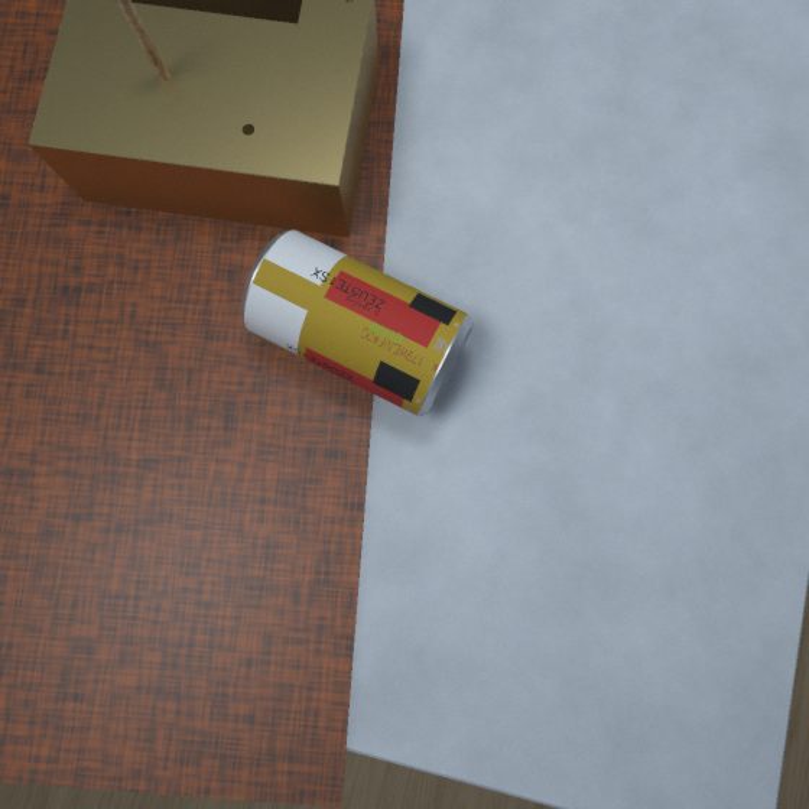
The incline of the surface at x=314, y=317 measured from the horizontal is 27°.
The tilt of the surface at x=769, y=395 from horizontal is 0°.
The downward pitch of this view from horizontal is 80°.
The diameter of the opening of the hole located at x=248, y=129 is 0.3 inches.
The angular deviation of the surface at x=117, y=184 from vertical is 0°.
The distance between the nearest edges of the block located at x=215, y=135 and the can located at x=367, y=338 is 0.7 inches.
